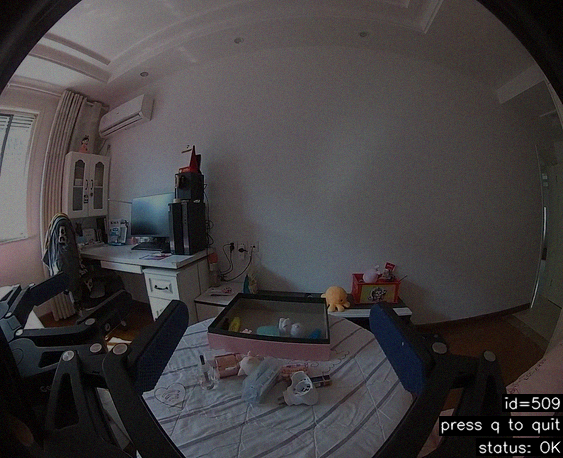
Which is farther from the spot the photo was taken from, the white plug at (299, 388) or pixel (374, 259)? pixel (374, 259)
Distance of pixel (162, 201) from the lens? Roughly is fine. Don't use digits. five feet
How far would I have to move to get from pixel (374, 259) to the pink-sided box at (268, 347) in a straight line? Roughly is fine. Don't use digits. four feet
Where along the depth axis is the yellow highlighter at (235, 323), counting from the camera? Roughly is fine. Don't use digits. two feet
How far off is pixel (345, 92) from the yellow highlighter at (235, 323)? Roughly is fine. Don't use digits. six feet
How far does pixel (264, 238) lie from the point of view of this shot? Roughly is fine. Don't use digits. five feet
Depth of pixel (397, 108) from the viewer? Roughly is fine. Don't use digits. four feet
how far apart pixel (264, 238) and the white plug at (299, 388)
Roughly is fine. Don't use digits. five feet
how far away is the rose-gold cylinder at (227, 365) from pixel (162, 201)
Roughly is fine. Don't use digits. five feet
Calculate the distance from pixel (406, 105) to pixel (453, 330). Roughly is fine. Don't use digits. seven feet
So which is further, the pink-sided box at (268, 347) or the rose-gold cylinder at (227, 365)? the pink-sided box
